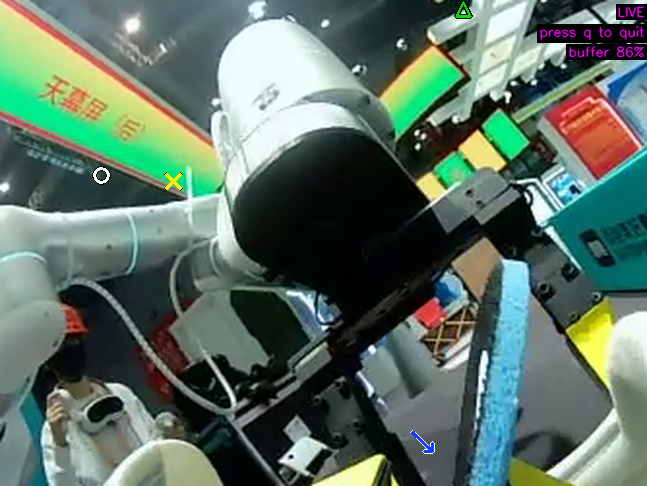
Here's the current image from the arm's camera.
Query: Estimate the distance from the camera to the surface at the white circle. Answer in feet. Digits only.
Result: 19
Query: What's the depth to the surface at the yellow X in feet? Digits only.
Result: 22
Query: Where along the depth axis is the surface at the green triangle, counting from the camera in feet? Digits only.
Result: 21
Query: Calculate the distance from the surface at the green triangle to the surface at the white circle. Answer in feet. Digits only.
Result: 22
